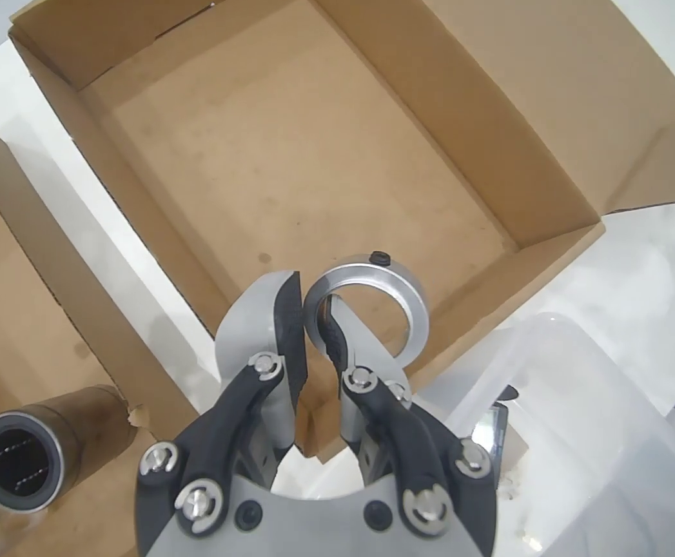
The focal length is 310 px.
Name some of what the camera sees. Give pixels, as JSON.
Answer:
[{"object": "clear tub", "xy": [603, 445]}, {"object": "dark tube", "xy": [44, 452]}]

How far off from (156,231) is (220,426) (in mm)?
149

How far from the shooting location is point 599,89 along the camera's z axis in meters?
0.227

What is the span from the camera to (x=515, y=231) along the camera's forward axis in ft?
0.779

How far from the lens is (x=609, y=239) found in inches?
10.17

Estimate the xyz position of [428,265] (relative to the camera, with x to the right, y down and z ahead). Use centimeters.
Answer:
(6.7, -1.0, 23.5)

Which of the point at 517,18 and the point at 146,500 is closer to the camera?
the point at 146,500

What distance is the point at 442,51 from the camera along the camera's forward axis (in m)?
0.200

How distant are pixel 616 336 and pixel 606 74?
0.672 feet

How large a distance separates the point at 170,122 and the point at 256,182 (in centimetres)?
8.2

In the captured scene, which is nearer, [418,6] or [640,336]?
[418,6]

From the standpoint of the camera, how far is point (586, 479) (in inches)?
8.92

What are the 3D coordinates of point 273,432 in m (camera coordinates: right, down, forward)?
(-0.020, 0.049, 0.093)

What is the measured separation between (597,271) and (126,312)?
361 millimetres

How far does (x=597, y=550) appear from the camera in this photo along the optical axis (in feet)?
0.663

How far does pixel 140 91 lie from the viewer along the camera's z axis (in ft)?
0.744

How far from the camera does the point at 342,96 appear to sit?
0.246 meters

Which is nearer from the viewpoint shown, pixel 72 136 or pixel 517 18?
pixel 72 136
